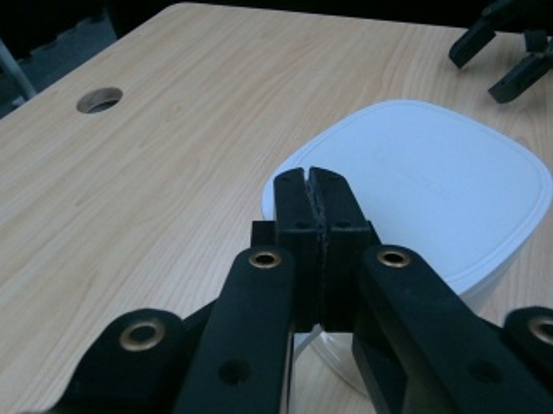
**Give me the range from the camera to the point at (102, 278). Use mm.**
Around 252 millimetres.

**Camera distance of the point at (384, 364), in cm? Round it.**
Roughly 8 centimetres.

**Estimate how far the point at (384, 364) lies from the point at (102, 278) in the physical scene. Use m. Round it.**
Somewhere around 0.22 metres.

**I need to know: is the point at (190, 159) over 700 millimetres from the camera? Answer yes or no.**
No

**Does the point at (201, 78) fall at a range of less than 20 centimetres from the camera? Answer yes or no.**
No

